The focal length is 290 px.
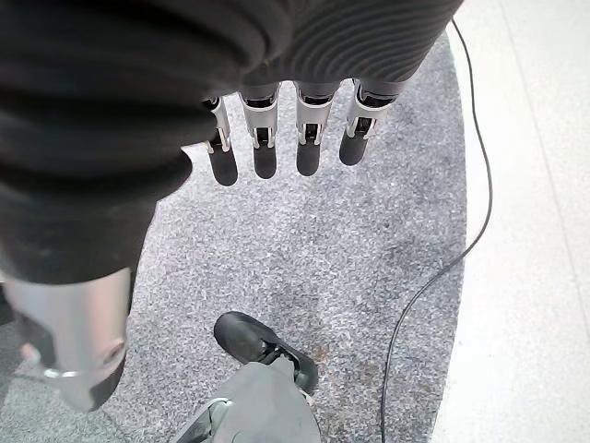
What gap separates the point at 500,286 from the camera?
56.5 centimetres

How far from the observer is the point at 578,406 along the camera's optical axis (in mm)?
503

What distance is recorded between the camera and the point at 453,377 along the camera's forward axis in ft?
1.684

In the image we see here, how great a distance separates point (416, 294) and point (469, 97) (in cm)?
51.0

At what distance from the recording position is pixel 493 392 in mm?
508

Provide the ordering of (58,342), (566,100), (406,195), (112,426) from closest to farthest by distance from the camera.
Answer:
(58,342)
(112,426)
(406,195)
(566,100)

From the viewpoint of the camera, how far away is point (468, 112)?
2.247 feet

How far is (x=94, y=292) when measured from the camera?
61 millimetres

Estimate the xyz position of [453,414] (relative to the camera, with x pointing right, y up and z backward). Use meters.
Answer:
(0.291, -0.300, -0.498)

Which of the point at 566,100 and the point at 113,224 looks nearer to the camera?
the point at 113,224

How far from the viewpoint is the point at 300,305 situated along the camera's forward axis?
544 millimetres

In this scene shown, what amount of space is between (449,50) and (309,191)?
55.2 cm

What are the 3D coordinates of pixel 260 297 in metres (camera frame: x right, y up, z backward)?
(-0.042, -0.111, -0.547)

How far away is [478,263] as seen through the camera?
1.899 feet

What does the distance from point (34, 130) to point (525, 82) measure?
1014 mm

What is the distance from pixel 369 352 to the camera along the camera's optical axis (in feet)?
1.715

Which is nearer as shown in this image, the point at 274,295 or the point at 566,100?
the point at 274,295

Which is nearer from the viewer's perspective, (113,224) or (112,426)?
(113,224)

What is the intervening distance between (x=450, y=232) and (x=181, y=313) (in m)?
0.552

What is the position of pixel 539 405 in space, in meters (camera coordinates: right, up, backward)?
(0.449, -0.290, -0.503)

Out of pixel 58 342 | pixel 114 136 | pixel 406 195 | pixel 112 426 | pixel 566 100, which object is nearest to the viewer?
pixel 114 136

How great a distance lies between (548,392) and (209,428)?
62.1cm

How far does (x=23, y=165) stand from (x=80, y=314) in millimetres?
34
